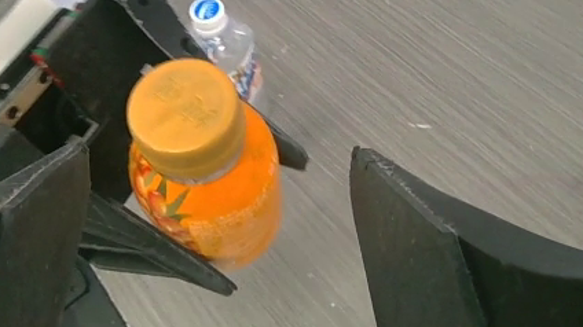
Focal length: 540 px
> Scanning sideways across the image, starting from which edge, right or left, would the amber cap at pixel (186, 117) turn up later?
right
> Would the amber cap at pixel (186, 117) appear on the right or left if this photo were shown unmirrored?
left
